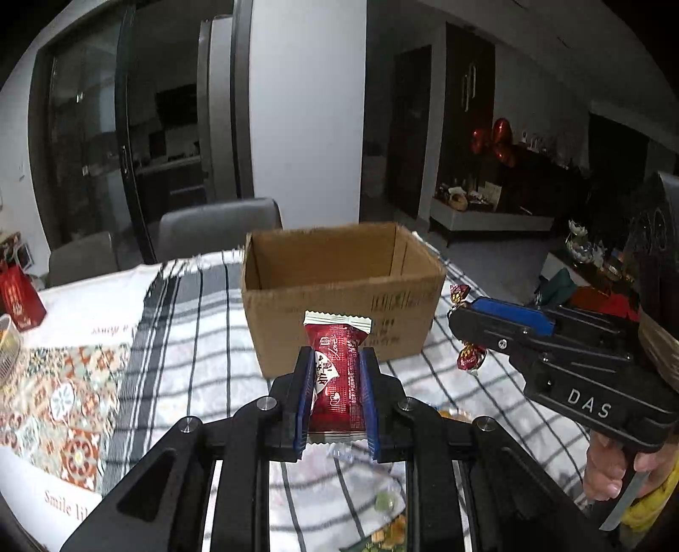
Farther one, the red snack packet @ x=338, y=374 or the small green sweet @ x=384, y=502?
small green sweet
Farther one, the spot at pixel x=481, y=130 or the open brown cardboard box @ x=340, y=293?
spot at pixel x=481, y=130
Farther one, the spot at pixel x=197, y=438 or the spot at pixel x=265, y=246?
spot at pixel x=265, y=246
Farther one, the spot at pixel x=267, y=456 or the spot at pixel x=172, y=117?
spot at pixel x=172, y=117
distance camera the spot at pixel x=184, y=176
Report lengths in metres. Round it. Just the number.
2.61
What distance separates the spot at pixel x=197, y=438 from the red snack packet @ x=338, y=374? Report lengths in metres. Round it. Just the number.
0.07
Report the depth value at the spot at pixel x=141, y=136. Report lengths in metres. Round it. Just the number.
2.35
